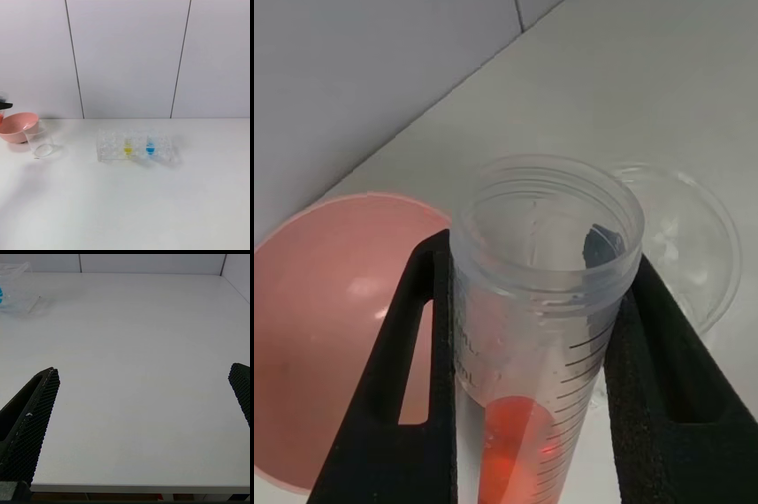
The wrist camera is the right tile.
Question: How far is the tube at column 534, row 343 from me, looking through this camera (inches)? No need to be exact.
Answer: Approximately 4 inches.

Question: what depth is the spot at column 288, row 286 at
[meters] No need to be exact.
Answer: Approximately 0.32 meters.

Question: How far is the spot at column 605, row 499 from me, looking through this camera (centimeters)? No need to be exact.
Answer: Approximately 29 centimeters.

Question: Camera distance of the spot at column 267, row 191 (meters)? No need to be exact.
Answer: Approximately 0.36 meters.

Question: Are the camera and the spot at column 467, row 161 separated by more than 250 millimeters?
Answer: Yep.

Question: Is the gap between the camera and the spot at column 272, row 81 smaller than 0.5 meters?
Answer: Yep.

